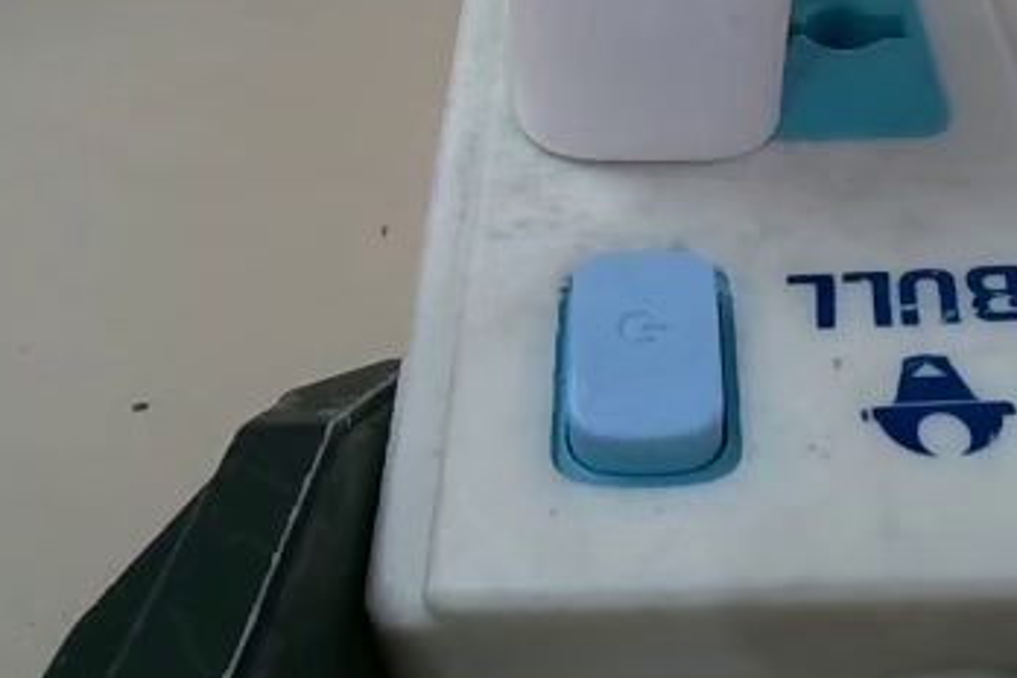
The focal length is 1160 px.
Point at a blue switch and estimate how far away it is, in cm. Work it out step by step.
Location: (641, 325)
Endpoints: (562, 363), (723, 363)
Size in pixels = 723 − 562 = 161 px
Real size ≈ 1.1 cm
Depth = focal length × real size / size in pixels = 1160 × 1.1 / 161 = 7.9 cm
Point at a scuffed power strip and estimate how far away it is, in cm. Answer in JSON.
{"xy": [796, 477], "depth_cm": 7.4}
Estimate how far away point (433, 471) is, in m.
0.076
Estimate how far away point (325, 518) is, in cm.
7.1
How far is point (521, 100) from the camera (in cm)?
9.7
